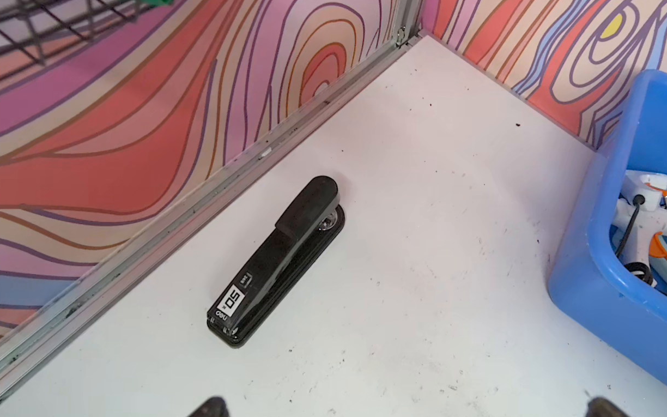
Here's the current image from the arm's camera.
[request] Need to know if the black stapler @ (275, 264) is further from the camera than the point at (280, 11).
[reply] no
